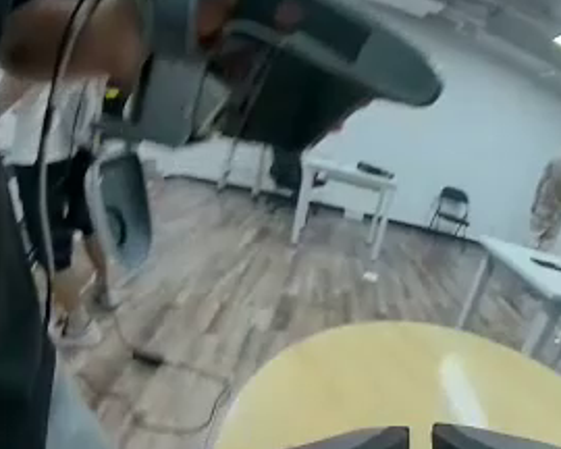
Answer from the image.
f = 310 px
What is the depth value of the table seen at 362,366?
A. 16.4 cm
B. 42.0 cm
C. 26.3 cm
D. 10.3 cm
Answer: B. 42.0 cm
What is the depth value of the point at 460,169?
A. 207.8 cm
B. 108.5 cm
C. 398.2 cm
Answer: C. 398.2 cm
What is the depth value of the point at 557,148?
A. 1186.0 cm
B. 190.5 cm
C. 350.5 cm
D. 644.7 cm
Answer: C. 350.5 cm
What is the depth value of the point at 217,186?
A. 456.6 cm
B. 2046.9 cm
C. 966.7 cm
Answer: A. 456.6 cm
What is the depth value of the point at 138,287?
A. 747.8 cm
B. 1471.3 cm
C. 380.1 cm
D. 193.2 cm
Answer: D. 193.2 cm
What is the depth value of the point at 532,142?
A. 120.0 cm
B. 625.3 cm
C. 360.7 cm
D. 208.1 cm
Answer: C. 360.7 cm
